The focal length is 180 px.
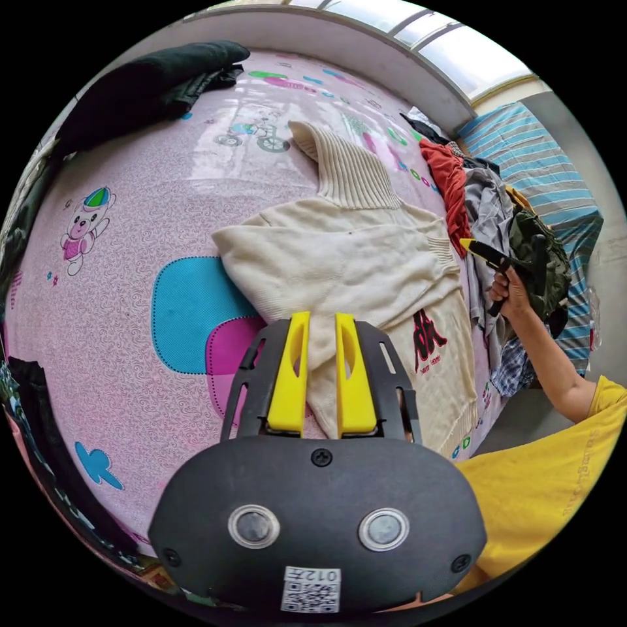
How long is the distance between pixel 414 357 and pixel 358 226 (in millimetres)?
222

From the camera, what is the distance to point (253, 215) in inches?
7.94

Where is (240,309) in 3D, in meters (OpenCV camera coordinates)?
(-0.081, -0.011, 0.186)

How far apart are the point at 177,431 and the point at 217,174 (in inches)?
12.81

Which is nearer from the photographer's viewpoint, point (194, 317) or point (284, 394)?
point (284, 394)

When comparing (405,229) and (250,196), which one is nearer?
(250,196)

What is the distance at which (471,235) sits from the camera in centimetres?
40.0

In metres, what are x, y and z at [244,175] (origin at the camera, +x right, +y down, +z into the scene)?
(-0.101, -0.203, 0.200)

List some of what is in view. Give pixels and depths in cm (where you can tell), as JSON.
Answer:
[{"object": "pink bed sheet", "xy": [124, 340]}, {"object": "white turtleneck sweater", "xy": [353, 260], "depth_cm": 23.0}]

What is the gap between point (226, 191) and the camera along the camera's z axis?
0.619 feet

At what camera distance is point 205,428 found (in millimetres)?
156

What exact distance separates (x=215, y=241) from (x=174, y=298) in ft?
0.242

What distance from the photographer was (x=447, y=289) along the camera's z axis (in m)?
0.324

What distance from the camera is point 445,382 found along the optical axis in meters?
0.314

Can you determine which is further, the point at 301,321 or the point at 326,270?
the point at 326,270

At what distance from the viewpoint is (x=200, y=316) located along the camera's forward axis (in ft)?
0.553

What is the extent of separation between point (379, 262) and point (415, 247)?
0.109 m

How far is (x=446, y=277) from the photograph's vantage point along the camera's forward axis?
0.328 metres
